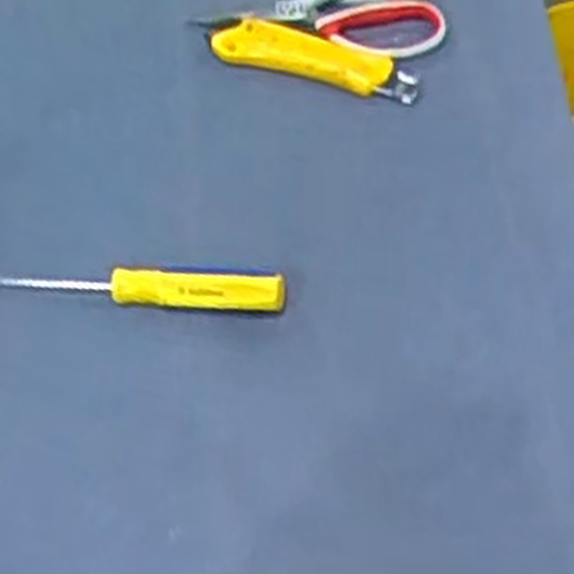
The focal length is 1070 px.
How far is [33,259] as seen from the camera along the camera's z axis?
2.544 ft

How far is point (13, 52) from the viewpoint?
0.878 m

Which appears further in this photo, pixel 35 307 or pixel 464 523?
pixel 35 307

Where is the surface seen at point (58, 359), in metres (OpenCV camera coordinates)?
(-0.151, 0.050, 0.733)

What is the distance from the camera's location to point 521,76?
82.7 centimetres

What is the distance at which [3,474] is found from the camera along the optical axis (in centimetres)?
70.8

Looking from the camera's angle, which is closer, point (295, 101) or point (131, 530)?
point (131, 530)

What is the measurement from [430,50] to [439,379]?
0.882 ft

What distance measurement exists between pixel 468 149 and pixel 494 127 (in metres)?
0.030

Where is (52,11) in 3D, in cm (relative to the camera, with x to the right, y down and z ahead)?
(-18.2, -21.5, 89.9)

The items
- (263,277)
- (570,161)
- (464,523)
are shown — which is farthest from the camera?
(570,161)

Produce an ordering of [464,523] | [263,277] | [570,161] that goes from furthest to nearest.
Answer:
1. [570,161]
2. [263,277]
3. [464,523]

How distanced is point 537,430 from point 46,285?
0.349 meters

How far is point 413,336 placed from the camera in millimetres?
721

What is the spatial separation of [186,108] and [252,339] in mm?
213

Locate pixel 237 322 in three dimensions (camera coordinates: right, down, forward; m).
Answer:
(-0.033, 0.025, 0.730)

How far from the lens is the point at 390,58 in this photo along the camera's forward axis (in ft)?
2.705

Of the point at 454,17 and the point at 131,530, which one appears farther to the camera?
the point at 454,17

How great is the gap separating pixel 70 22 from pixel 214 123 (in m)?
0.153

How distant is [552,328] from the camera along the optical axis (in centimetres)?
72.4

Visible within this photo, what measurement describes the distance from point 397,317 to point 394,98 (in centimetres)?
18.7

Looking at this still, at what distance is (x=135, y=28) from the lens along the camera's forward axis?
88.8 centimetres

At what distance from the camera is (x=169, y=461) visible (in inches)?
27.26
